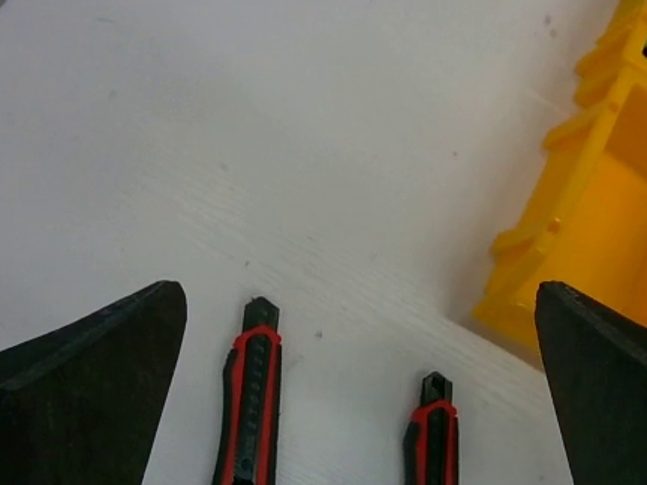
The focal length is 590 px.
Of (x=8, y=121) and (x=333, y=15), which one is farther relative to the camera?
(x=333, y=15)

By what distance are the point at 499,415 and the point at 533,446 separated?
0.032 m

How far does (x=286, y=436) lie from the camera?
347 millimetres

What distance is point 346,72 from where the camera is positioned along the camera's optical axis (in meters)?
0.389

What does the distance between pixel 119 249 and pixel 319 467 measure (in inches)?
6.78

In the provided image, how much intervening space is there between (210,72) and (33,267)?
0.154 m

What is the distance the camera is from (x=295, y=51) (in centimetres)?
38.5

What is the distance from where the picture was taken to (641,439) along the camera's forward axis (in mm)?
86

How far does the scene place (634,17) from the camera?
13.97 inches

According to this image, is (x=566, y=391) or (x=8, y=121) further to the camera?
(x=8, y=121)

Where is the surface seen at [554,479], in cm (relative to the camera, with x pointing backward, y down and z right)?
(-37.0, 15.5, 15.1)

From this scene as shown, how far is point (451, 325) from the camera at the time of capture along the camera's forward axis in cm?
37.4

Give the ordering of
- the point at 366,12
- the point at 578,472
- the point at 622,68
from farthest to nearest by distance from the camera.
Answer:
the point at 366,12 > the point at 622,68 > the point at 578,472

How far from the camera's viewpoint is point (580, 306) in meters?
0.116

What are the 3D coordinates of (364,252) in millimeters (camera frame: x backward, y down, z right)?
(-372, 6, 27)

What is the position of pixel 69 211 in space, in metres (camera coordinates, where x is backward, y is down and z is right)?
(-0.347, -0.018, -0.144)

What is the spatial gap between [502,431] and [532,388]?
3.5 cm

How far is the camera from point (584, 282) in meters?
0.392

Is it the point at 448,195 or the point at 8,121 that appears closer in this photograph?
the point at 8,121

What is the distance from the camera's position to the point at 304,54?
1.266 ft

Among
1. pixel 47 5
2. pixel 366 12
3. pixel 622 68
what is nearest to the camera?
pixel 622 68

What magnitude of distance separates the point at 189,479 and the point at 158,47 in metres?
0.257

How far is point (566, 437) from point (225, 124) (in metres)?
0.294
